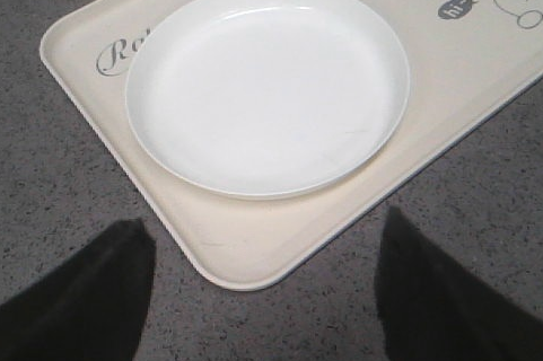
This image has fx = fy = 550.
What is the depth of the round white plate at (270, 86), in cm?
35.6
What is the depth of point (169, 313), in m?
0.294
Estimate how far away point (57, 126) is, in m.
0.377
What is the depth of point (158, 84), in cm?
38.4
